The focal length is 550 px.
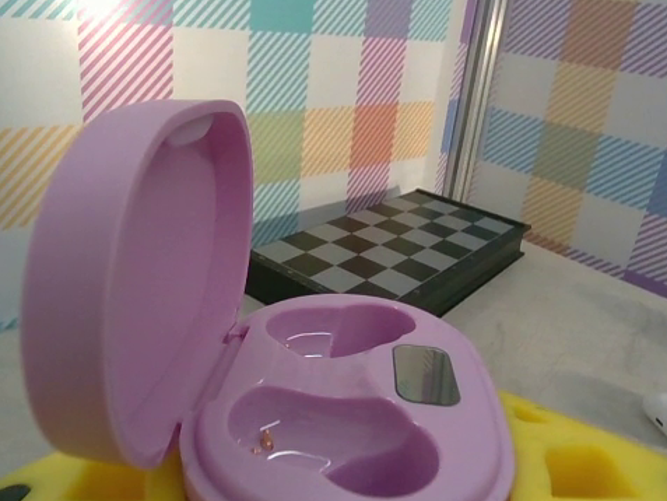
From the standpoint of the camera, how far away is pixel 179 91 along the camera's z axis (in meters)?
0.542

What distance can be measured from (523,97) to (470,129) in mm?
96

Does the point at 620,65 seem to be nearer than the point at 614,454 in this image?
No

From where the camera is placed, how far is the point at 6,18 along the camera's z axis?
420 millimetres

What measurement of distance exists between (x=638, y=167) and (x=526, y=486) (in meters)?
0.793

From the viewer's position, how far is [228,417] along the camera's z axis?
68 mm

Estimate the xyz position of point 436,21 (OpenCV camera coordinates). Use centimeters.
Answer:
(15.0, -33.0, 77.1)

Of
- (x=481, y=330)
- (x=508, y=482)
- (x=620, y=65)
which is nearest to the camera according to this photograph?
(x=508, y=482)

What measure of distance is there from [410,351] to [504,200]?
86.3 cm

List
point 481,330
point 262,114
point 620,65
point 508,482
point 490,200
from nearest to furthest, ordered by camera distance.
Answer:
point 508,482
point 481,330
point 262,114
point 620,65
point 490,200

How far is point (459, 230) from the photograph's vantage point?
69.3 cm

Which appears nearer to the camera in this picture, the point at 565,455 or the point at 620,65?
the point at 565,455

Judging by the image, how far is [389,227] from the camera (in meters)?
0.673

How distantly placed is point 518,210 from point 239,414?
0.875 meters

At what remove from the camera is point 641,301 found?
0.655m

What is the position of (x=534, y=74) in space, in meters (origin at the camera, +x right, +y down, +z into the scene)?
(0.306, -0.266, 0.811)

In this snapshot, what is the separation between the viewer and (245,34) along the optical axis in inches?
22.34

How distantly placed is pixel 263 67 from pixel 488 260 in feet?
1.118

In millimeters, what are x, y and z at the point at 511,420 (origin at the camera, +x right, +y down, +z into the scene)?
(24, 23, 76)

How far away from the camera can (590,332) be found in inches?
22.69

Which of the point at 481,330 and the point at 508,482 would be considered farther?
the point at 481,330

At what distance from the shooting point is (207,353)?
0.089 m

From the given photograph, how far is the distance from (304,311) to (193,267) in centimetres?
2.0
